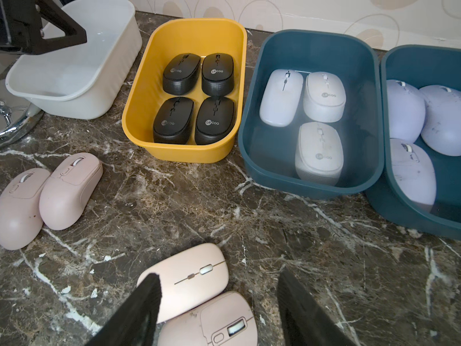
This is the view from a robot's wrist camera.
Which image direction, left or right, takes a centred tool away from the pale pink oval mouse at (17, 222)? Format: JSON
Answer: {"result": "right"}
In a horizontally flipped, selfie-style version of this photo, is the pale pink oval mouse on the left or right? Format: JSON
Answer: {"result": "right"}
